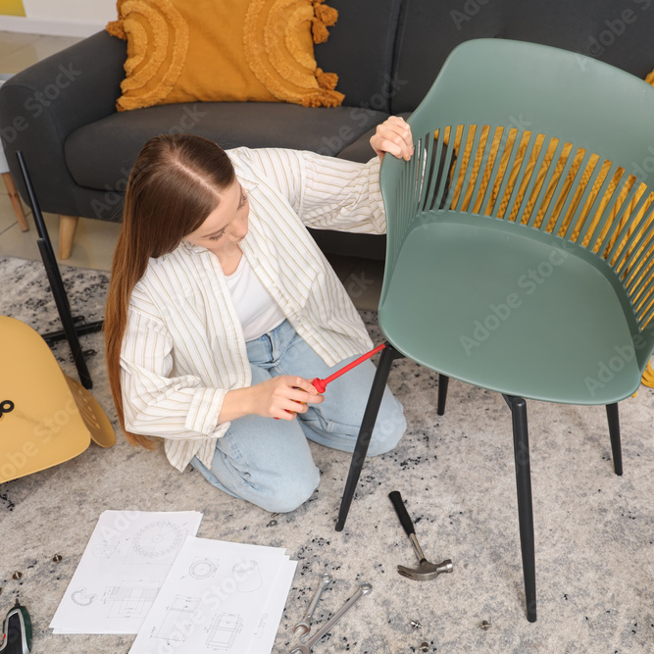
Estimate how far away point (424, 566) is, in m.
1.437
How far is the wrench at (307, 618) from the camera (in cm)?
139.3
